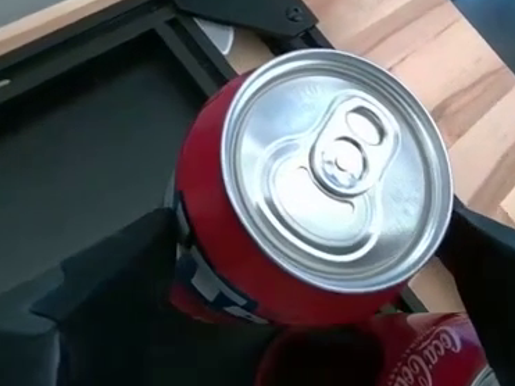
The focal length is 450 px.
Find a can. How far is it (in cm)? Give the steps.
Position in the image: (314, 177)
Edge pixels: (313, 50), (313, 324)
Apparent size = 324 - 50 = 274 px
Real size: about 5.9 cm
Depth = focal length * real size / apparent size = 450 * 5.9 / 274 = 9.7 cm
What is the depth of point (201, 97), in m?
0.223
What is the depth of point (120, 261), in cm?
7.6
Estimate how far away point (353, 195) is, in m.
0.092
